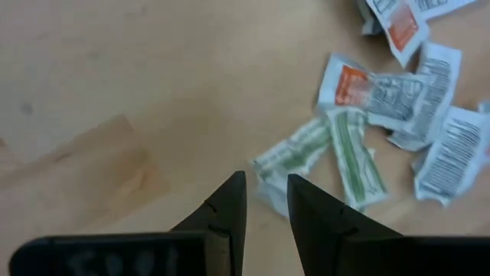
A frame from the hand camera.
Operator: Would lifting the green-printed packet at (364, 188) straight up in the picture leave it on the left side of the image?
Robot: no
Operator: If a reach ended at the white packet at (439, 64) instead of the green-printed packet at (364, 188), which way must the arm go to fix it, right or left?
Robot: left
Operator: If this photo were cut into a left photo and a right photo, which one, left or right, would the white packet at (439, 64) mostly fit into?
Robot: right
